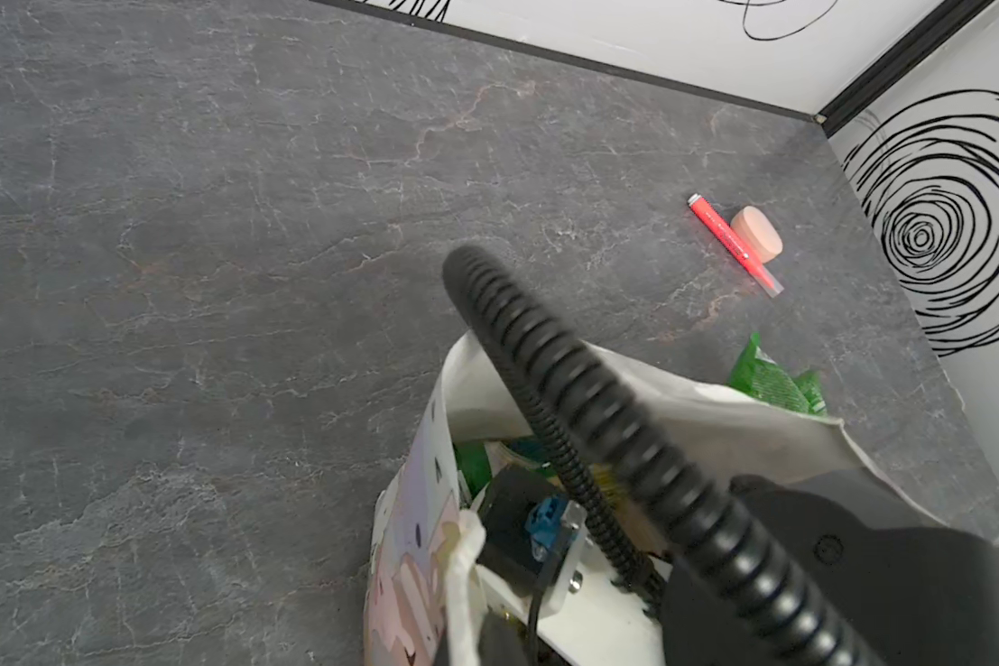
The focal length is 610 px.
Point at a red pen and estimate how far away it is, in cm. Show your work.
Position in the image: (723, 231)
Edges: (691, 196), (778, 293)
Size in the image = sqrt((778 - 691)**2 + (293 - 196)**2) = 130 px
Physical size ~ 13.5 cm
Depth = focal length * physical size / size in the image = 610 * 13.5 / 130 = 63.3 cm
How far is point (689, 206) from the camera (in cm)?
66.3
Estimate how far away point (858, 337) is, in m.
0.684
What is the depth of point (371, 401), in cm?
42.2
